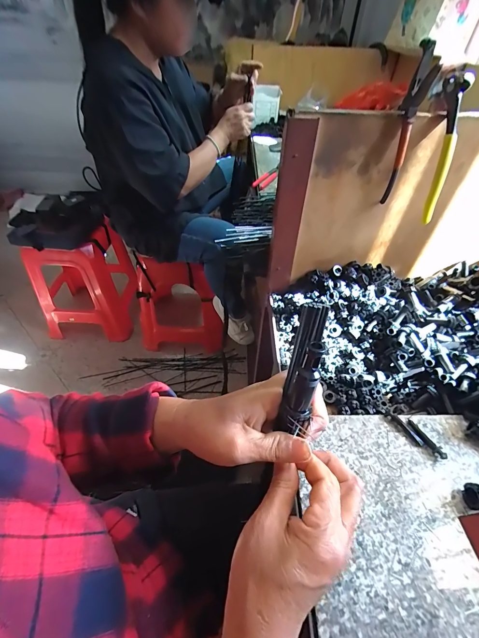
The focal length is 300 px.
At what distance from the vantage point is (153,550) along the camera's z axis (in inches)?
14.92

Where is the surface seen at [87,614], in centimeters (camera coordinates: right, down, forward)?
(-9.8, 19.1, 19.3)

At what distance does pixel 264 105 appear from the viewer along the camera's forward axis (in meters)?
1.341

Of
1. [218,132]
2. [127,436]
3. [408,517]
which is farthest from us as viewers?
[218,132]

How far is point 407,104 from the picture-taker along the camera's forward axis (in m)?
0.348

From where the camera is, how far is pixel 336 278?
0.507 metres

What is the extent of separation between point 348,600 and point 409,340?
0.313m

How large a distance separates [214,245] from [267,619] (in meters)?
0.797

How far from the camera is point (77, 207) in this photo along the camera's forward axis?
127.5 cm

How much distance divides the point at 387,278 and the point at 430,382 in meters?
0.179

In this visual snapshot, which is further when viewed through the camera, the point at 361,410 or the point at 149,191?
the point at 149,191

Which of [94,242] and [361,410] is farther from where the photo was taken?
[94,242]

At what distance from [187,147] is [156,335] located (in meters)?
0.803

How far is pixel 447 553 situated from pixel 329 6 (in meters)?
2.793

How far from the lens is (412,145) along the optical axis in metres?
0.384

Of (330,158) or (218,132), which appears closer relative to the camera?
(330,158)

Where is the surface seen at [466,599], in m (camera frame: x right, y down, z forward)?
(0.199, 0.246, 0.262)

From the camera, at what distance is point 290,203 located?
441 mm

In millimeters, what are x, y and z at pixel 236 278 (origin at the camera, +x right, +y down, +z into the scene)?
(-9, -135, 991)

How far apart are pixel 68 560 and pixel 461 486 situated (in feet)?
1.239

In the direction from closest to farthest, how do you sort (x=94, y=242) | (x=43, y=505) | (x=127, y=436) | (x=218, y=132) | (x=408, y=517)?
(x=43, y=505) → (x=127, y=436) → (x=408, y=517) → (x=218, y=132) → (x=94, y=242)

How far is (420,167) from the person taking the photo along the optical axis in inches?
16.02

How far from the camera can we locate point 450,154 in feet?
1.207
